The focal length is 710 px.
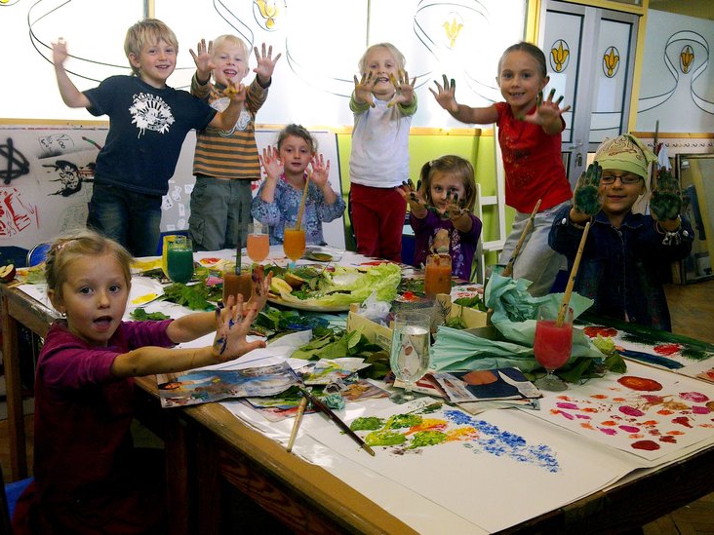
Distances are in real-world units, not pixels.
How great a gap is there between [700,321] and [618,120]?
232cm

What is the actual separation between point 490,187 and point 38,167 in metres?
3.54

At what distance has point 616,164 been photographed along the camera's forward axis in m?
2.25

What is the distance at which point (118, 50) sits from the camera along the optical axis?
3.82 m

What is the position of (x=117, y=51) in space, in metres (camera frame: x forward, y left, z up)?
(3.82, 1.29, 1.16)

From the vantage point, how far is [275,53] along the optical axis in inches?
178

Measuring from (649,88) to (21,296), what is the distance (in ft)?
20.8

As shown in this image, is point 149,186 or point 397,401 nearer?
point 397,401

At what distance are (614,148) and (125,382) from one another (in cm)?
166

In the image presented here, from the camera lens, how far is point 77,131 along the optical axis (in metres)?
3.64

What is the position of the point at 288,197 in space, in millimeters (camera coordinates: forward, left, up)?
(3518, 341, 348)

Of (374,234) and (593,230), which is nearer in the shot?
(593,230)

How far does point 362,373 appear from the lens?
5.12 feet

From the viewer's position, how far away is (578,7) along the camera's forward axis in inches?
238

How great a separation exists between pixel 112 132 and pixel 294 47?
157 cm

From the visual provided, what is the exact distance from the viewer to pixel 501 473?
1.13 m

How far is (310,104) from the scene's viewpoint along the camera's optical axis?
4.76 m

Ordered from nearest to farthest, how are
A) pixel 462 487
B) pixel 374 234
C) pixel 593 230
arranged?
pixel 462 487 → pixel 593 230 → pixel 374 234

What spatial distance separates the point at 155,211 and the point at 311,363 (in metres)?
2.25

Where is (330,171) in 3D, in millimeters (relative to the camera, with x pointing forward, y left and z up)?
(4810, 182, 648)

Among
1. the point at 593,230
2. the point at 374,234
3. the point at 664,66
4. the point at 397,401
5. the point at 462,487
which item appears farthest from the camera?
the point at 664,66

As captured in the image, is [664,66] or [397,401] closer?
[397,401]

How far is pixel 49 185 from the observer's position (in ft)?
11.7
